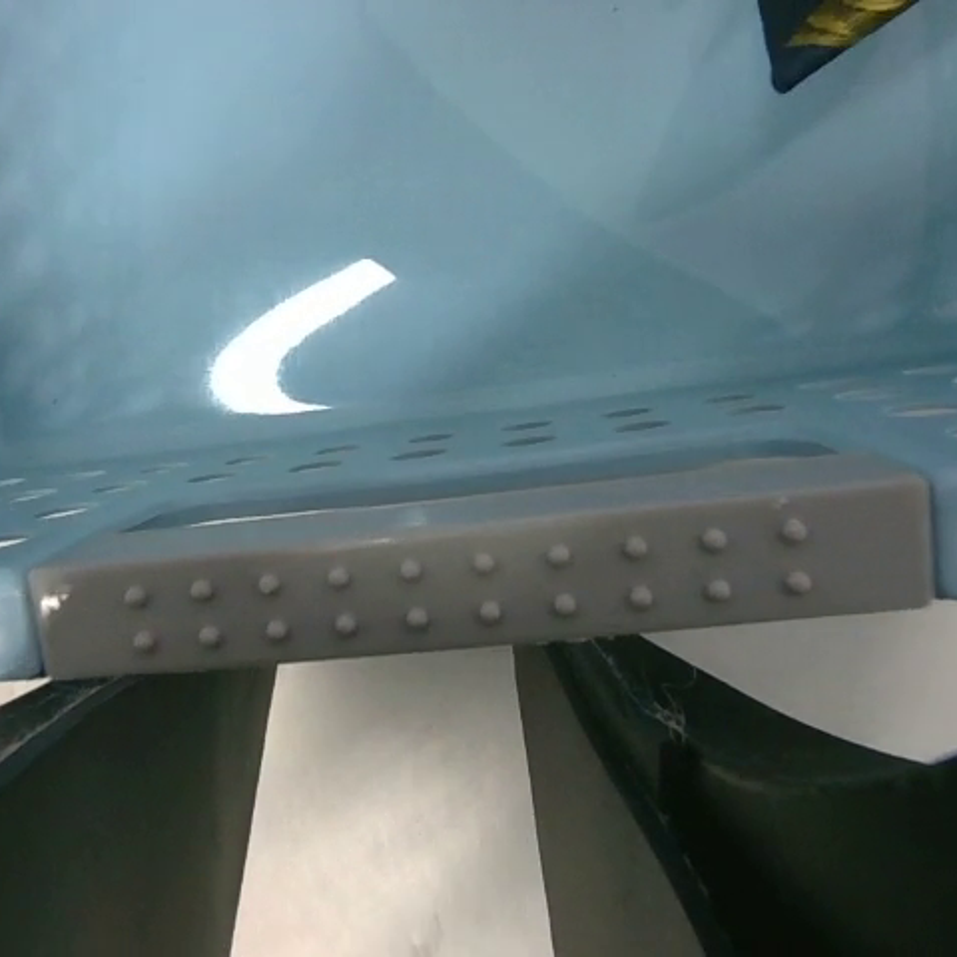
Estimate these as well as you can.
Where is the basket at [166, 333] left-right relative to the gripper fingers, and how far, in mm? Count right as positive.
-44
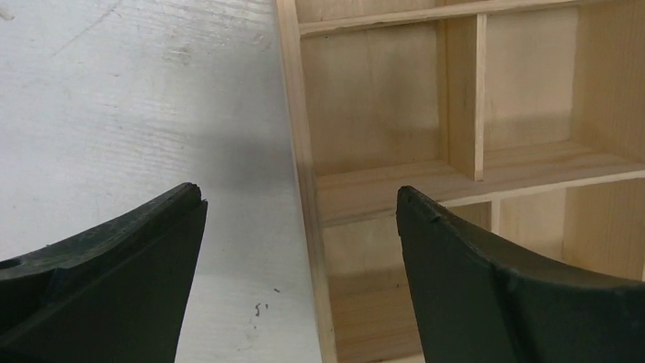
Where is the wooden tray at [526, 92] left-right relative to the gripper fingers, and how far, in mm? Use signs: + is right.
+118
